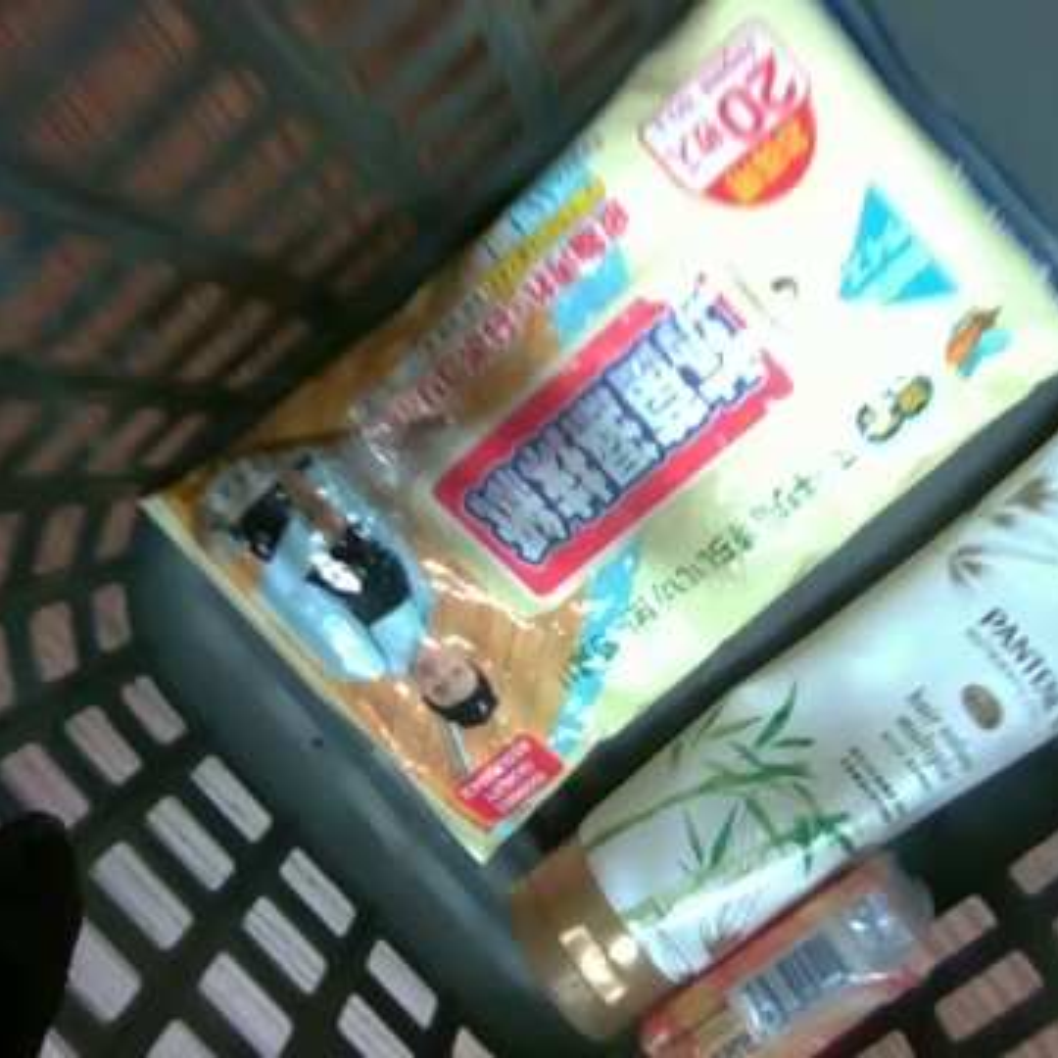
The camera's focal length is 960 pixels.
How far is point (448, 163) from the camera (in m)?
0.221
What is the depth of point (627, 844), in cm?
24.7
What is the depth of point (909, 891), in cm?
24.3
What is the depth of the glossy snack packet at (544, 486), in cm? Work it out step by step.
Actual span: about 20.9 cm
Edge pixels: (317, 686), (933, 146)
Apparent span = sqrt((933 - 317)^2 + (686 - 146)^2) = 819 px
Depth = focal length * actual span / apparent span = 960 * 20.9 / 819 = 24.5 cm
